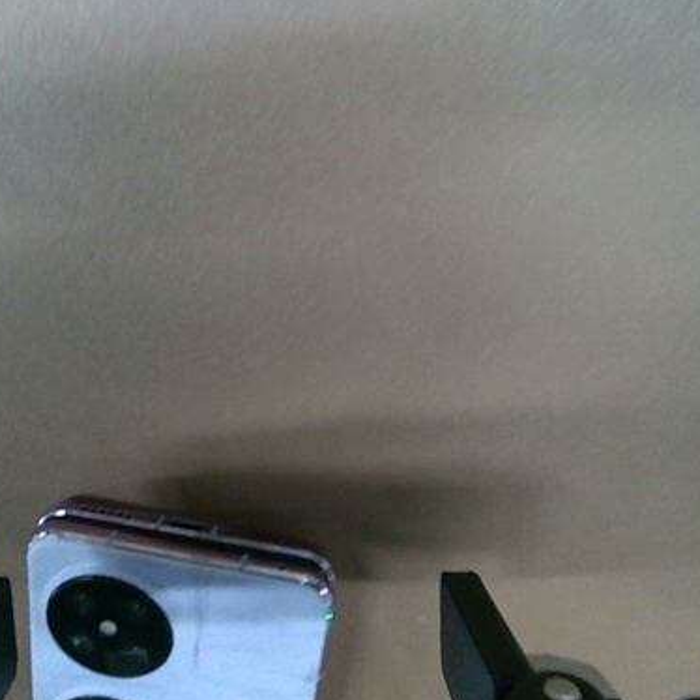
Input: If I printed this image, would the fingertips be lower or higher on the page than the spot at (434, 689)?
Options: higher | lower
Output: higher
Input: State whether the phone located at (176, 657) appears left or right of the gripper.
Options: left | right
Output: left
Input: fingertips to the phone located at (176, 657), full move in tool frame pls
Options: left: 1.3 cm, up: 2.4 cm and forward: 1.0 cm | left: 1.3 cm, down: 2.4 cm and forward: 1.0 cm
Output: left: 1.3 cm, down: 2.4 cm and forward: 1.0 cm
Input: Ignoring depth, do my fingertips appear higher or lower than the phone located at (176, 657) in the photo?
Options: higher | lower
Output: higher
